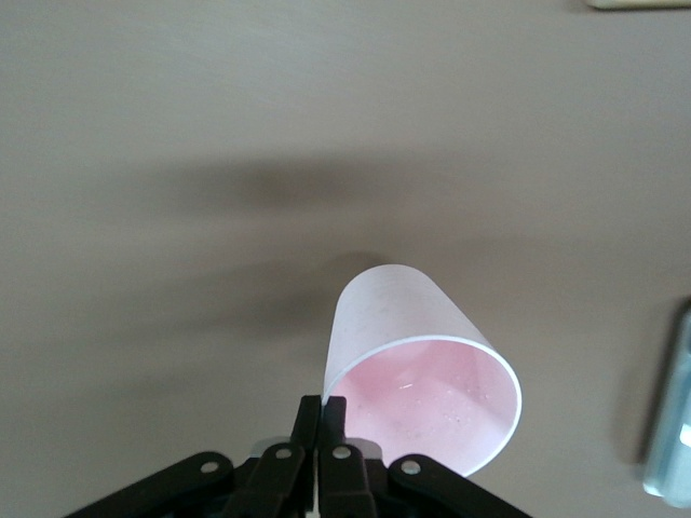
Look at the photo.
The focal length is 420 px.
Prompt: Let me know the depth of the spot at column 217, row 410.
Response: 30.0 cm

Prompt: How far into the scene is the cup near column 420, row 378, counting from the camera?
Response: 21.5 cm

Prompt: In terms of depth, which comes first from the camera: the spot at column 212, row 352 or the spot at column 485, row 349?
Response: the spot at column 485, row 349

Prompt: Estimate the distance from the camera to the spot at column 636, row 384.
Response: 35.9 cm

Prompt: Can you tell how far the spot at column 27, row 40 is from the camera?
Response: 20.7 cm

Prompt: Range to the spot at column 612, row 104?
Response: 26.7 cm

Prompt: Estimate the distance from the camera to the spot at column 389, row 495.
Response: 10.7 cm

